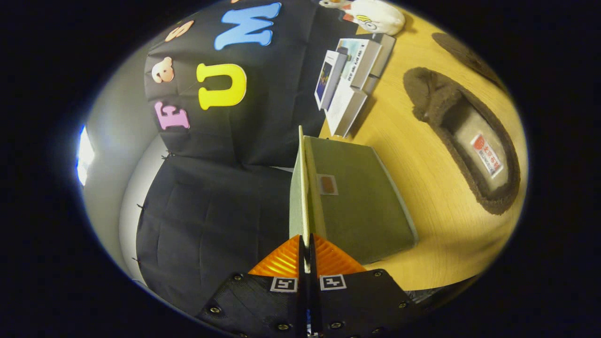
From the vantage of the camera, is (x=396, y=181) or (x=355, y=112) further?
(x=355, y=112)

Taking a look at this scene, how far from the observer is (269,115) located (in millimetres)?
787

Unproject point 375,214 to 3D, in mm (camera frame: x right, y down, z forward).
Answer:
(102, 66, 199)

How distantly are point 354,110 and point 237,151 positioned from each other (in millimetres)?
922

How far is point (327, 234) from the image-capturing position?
16.6 centimetres

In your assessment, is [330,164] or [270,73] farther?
[270,73]

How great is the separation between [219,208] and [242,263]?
0.405 m

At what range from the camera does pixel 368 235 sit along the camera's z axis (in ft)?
0.568

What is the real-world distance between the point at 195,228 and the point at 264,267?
92.7 centimetres

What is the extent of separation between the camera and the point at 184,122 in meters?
0.772

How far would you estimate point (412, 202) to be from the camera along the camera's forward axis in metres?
0.211

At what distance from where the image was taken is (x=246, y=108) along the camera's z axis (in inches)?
29.25

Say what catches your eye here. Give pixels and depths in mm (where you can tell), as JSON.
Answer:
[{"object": "green box", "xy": [361, 202], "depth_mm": 211}, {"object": "tabletop", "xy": [436, 197]}, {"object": "lid", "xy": [302, 188]}]

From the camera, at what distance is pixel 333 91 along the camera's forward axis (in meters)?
0.403

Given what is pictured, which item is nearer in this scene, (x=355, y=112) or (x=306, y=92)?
(x=355, y=112)

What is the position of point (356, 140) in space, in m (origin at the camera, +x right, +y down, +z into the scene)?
(0.149, -0.114, 0.418)

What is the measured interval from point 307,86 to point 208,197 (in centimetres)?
94.2

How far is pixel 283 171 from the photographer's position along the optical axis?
109.5 centimetres
